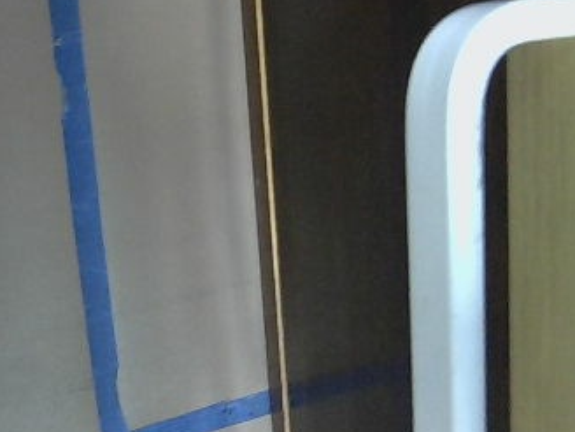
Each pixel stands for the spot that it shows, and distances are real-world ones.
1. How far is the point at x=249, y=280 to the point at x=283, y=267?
Approximately 0.9 inches
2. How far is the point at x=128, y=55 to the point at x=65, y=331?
Approximately 3.9 inches
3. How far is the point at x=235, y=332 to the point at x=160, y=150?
Approximately 3.0 inches
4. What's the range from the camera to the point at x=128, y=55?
Approximately 10.8 inches
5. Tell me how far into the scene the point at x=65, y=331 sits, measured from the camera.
Approximately 11.0 inches
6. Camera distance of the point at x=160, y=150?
Approximately 11.2 inches
